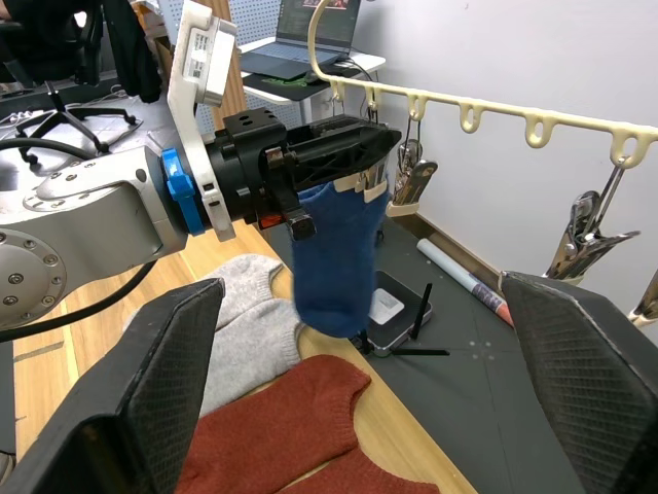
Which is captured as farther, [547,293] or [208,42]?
[208,42]

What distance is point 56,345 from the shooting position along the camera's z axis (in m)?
0.430

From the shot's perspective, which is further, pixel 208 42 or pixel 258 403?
pixel 258 403

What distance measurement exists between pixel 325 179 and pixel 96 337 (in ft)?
1.192

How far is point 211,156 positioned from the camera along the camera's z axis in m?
0.212

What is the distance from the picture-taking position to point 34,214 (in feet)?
0.602

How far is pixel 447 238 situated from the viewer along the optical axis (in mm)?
1384

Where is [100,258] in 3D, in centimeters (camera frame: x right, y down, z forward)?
(-11.9, 0.8, 20.4)

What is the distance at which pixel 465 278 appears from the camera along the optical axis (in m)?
1.276

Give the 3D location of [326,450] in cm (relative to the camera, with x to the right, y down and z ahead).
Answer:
(-0.5, 17.0, 32.9)

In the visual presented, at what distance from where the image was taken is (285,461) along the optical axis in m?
0.325

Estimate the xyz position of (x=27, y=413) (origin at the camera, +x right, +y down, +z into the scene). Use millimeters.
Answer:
(-282, 157, 365)

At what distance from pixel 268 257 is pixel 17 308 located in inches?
12.83

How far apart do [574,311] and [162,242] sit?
19.6 centimetres

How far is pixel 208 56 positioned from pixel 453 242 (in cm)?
127.1

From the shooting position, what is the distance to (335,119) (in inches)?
10.00

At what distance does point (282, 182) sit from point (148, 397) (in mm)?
163

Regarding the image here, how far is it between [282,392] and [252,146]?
24.7 cm

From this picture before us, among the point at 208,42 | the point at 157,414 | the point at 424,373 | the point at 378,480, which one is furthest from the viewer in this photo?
the point at 424,373

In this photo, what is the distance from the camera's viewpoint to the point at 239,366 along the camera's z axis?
15.39 inches

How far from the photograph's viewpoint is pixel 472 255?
4.280ft

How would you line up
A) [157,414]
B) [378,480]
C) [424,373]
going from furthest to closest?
[424,373], [378,480], [157,414]

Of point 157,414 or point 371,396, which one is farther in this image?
point 371,396
